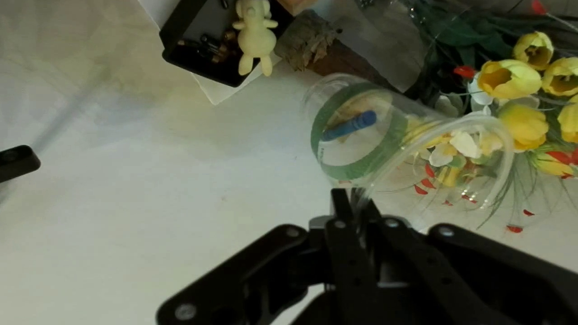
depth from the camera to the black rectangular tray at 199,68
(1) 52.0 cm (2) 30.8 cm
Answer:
(1) 52.0 cm
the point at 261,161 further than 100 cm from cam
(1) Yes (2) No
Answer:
(2) No
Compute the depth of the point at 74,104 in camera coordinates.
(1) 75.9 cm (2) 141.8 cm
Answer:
(1) 75.9 cm
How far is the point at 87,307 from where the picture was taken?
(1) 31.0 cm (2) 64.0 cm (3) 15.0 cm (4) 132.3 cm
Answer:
(2) 64.0 cm
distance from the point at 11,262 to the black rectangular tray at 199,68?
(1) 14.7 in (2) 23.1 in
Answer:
(2) 23.1 in
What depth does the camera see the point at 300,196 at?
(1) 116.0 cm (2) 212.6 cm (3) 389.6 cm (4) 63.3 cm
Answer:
(4) 63.3 cm
